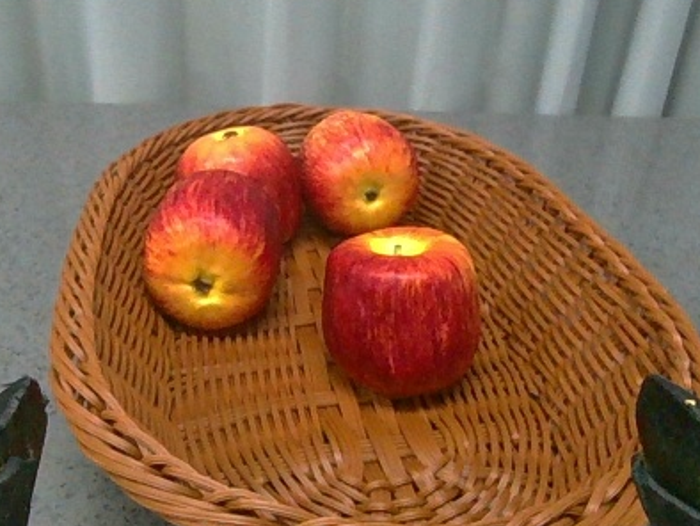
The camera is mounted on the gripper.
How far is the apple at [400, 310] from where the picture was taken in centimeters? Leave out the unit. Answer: 26.9
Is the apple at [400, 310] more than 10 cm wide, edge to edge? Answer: No.
